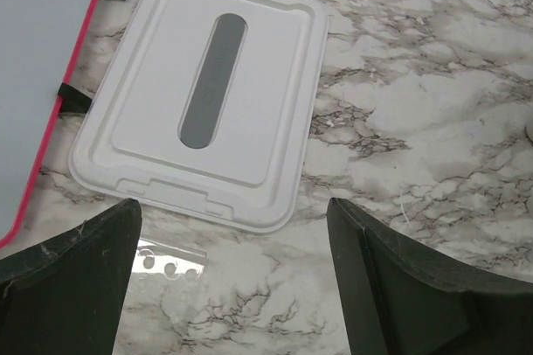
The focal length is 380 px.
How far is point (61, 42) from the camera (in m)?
0.361
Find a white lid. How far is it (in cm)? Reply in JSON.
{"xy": [192, 137], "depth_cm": 36.5}
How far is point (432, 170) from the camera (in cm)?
40.4
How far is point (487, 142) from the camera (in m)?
0.426
